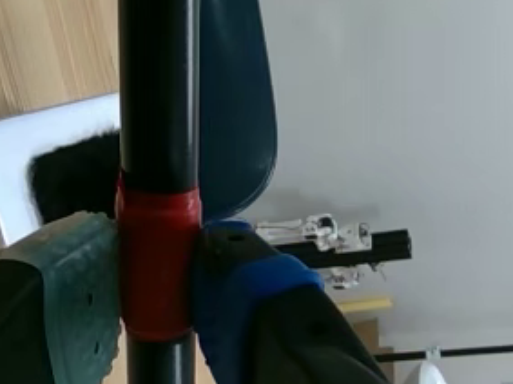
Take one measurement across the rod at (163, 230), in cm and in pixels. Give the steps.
Physical size ≈ 1.3 cm
Opposite edges: (118, 230), (196, 230)
Apparent size = 196 − 118 = 78 px
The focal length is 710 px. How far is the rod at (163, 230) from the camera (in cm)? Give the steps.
Depth = focal length × physical size ÷ apparent size = 710 × 1.3 ÷ 78 = 11.8 cm
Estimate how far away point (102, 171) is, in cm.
39.0
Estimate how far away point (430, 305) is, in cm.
241.2
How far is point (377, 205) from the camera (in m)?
1.97
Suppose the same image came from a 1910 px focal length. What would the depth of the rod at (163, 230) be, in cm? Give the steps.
Depth = focal length × physical size ÷ apparent size = 1910 × 1.3 ÷ 78 = 31.8 cm
